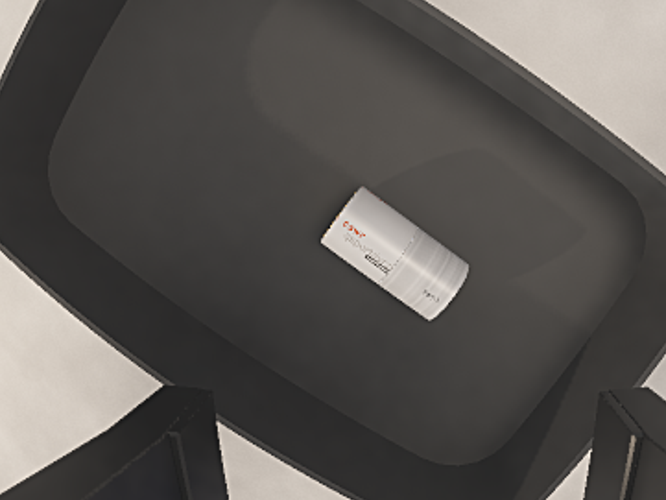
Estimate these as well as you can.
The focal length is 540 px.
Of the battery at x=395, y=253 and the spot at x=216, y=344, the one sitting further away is the spot at x=216, y=344.
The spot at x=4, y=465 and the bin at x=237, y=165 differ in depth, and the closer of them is the bin at x=237, y=165.
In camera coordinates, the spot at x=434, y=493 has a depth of 0.207 m.
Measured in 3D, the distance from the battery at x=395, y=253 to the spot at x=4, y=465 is 0.280 m.
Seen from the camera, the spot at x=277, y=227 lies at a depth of 0.219 m.
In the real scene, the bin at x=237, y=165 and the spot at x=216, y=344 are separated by 0.074 m, point to point.
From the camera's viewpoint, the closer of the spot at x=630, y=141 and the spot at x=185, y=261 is the spot at x=630, y=141.
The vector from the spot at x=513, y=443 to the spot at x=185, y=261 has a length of 0.162 m.
